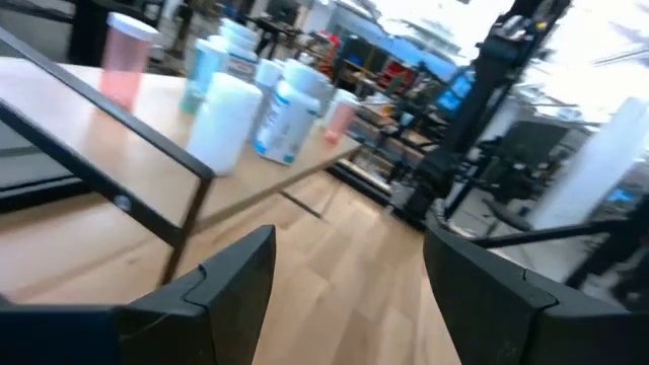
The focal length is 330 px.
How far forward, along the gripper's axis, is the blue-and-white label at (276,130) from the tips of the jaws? about 7.1 inches
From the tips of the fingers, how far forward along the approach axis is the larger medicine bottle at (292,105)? about 7.0 inches
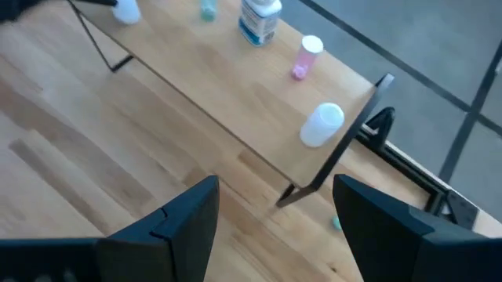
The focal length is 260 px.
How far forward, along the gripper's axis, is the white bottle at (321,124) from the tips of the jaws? about 6.3 inches
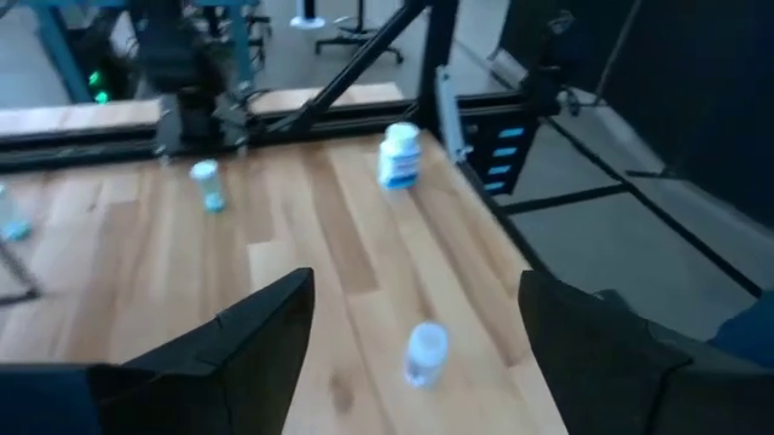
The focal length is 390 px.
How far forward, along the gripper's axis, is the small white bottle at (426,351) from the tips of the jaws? about 6.6 inches
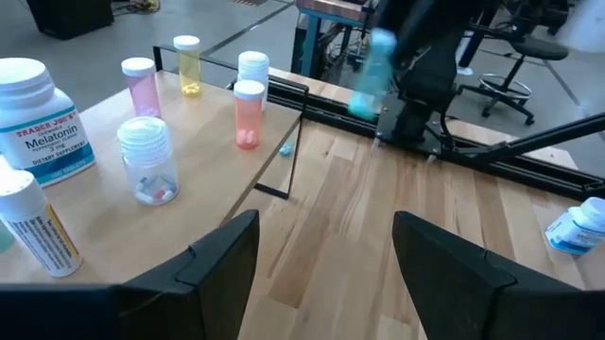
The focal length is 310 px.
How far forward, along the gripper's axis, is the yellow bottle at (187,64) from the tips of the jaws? about 10.5 inches
